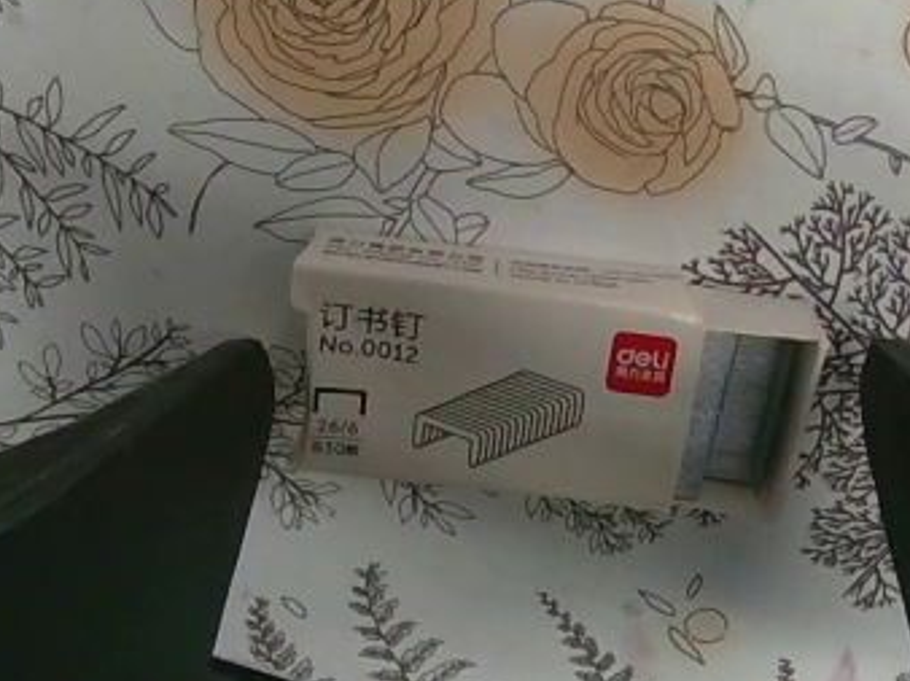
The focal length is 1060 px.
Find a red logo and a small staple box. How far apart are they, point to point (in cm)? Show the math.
Red logo: pixel (642, 362), depth ≈ 14.0 cm
Small staple box: pixel (469, 367), depth ≈ 14.0 cm
Difference across the image ≈ 2.3 cm
Depth difference = 14.0 - 14.0 = 0.0 cm
Total distance = √(difference across the image² + depth difference²) = √(2.3² + 0.0²) = 2.3 cm
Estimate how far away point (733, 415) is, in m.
0.15
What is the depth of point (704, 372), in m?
0.15
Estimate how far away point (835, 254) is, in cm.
15.1
